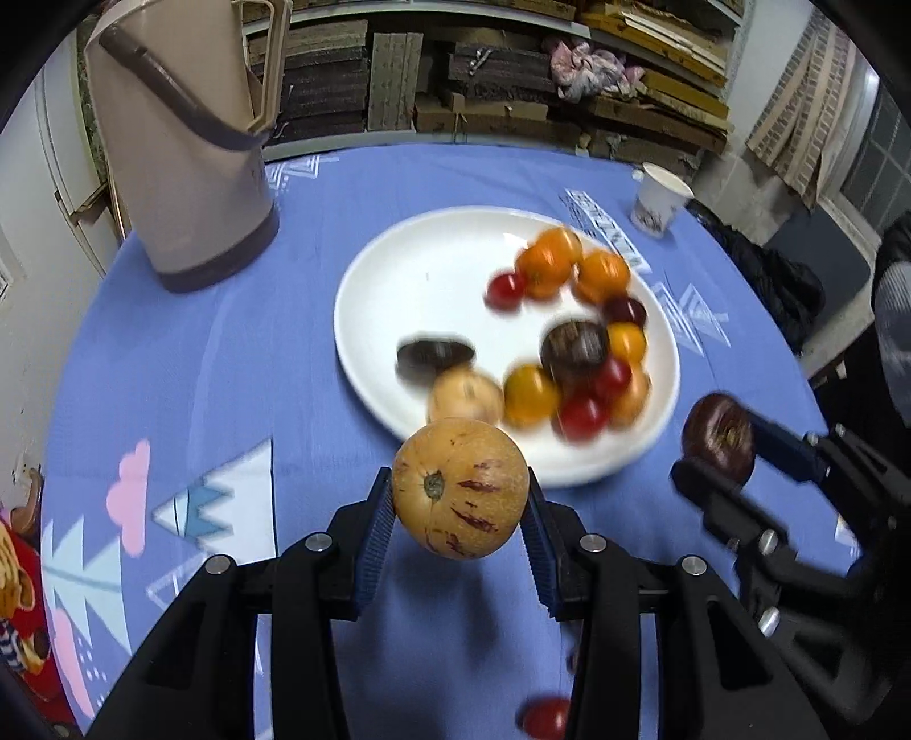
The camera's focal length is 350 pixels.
Please say whether the red fruit at (507, 286) is too wide for gripper fingers that open to 0.65 inches. -> Yep.
Would the gripper, opening to 2 inches, be wide enough for the dark fruit at (422, 361)? -> Yep.
where is the red fruit at (507, 286) relative to the dark fruit at (422, 361) in camera left/right, up/down, forward/back terms? -> Right: 2.3 inches, up: 2.4 inches and forward: 2.1 inches.
